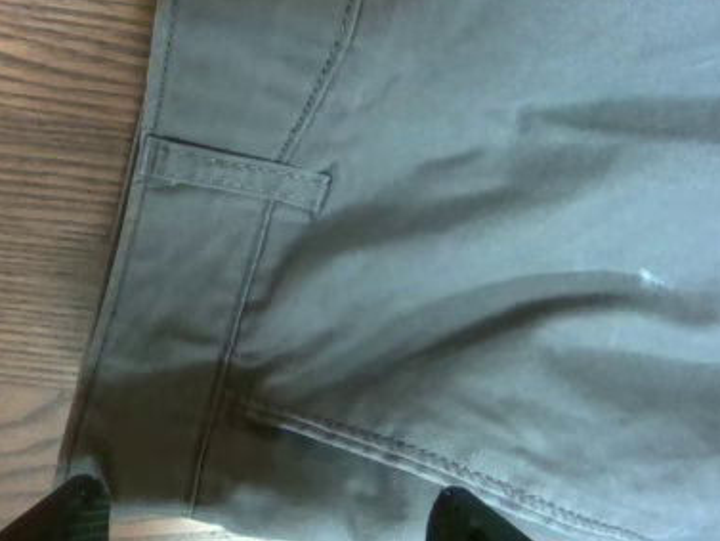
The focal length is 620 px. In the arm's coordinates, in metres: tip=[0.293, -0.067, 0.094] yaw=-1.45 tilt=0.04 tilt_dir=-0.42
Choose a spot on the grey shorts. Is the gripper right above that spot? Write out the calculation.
Grey shorts: pixel (497, 270)
Spot straight below the gripper: (265, 264)
Gap right in the picture ≈ 0.071 m
Gap up in the picture ≈ -0.003 m
Picture right, in the arm's axes = (cos(yaw), sin(yaw)) = (cos(-1.45), sin(-1.45)) = (0.121, -0.993)
Picture up, in the arm's axes = (-sin(yaw), cos(yaw)) = (0.993, 0.121)
Move = gap right × picture right + gap up × picture up = 0.071 × (0.121, -0.993) + (-0.003) × (0.993, 0.121) = (0.006, -0.071) m
Target = tip + move = (0.293, -0.067) + (0.006, -0.071) = (0.299, -0.138) m
Length of the move = √(0.006² + (-0.071)²) = 0.071 m
Lined up (within 0.02 m)? 0.071 ≥ 0.02, so no
